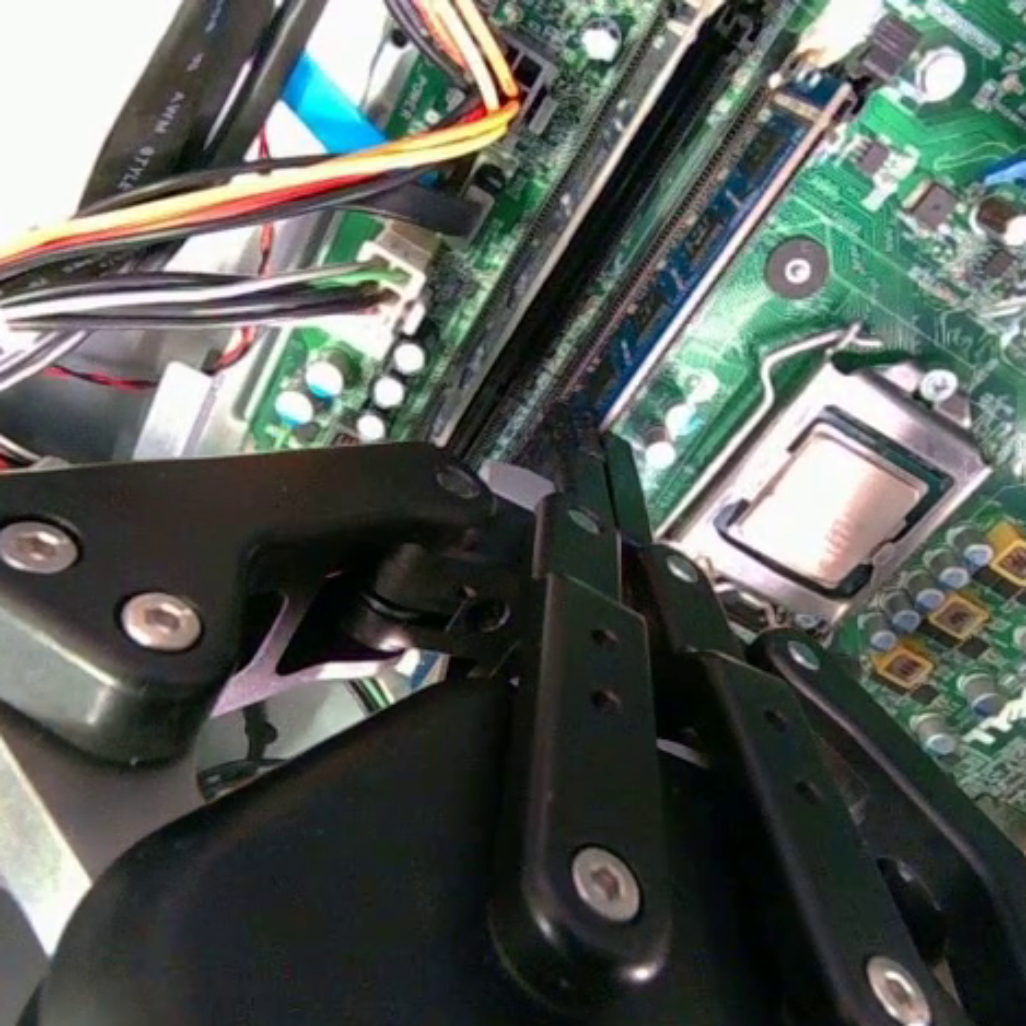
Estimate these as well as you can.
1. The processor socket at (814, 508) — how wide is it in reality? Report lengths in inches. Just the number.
2.2
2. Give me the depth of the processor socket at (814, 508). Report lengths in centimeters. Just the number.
18.9
